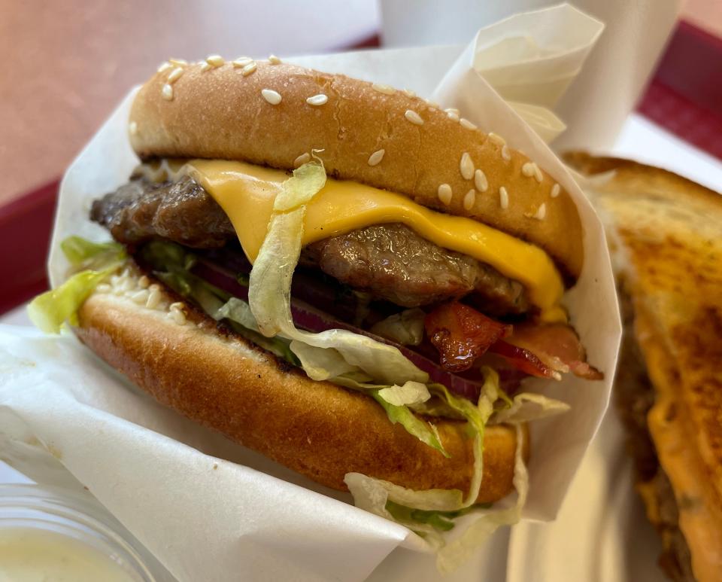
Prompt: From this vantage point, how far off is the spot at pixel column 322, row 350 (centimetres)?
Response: 19.6 centimetres

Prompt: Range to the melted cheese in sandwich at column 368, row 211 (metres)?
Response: 0.189 metres

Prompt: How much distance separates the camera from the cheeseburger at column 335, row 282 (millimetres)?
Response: 209 millimetres

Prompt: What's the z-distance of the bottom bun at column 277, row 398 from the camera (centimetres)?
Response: 19.0 centimetres

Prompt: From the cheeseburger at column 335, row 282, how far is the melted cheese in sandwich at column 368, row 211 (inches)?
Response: 1.1 inches

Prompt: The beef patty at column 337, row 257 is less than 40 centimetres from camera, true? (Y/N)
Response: Y

